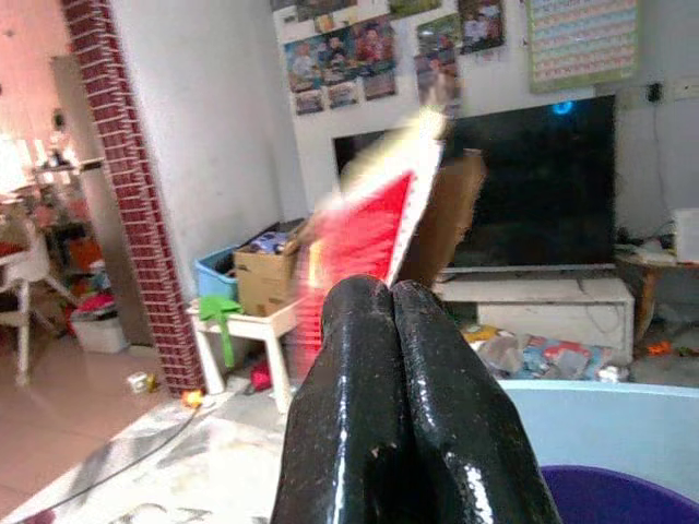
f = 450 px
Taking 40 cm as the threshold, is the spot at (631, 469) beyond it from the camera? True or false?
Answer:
true
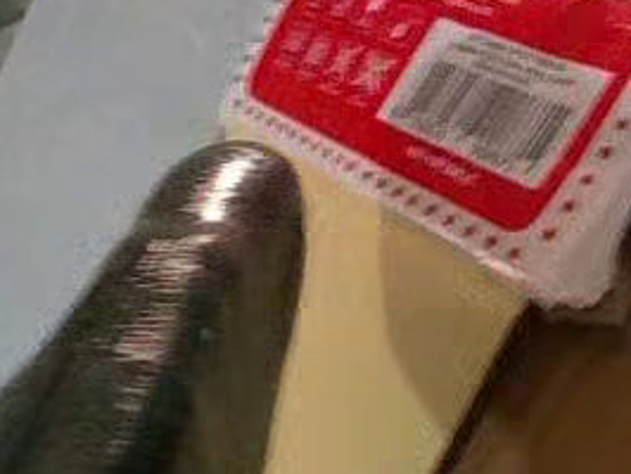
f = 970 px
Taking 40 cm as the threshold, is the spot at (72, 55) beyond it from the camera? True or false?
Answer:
false
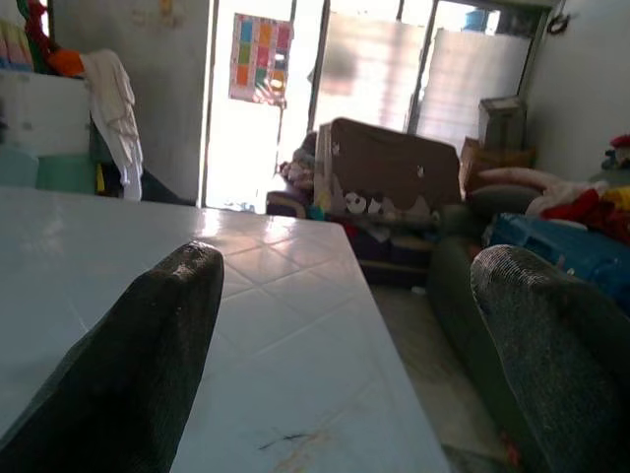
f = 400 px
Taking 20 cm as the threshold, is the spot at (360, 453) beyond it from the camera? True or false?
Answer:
true
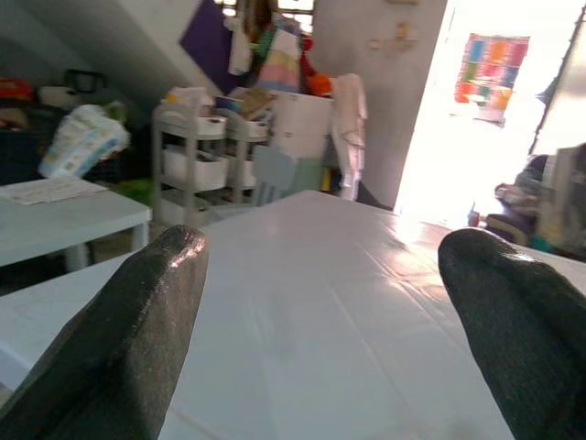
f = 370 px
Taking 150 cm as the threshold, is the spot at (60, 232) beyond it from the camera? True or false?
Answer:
false
